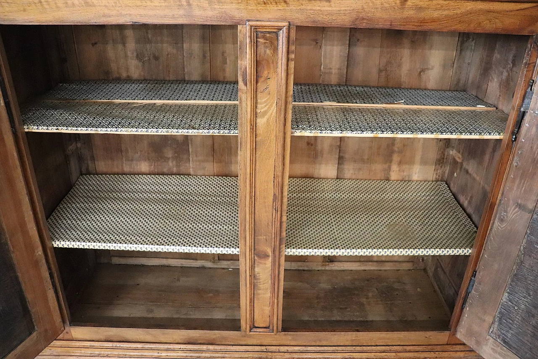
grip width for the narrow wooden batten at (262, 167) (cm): 11
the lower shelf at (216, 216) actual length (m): 1.25
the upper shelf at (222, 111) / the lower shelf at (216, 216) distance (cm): 35
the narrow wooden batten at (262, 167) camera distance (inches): 55
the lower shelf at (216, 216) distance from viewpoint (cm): 172
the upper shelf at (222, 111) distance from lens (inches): 60
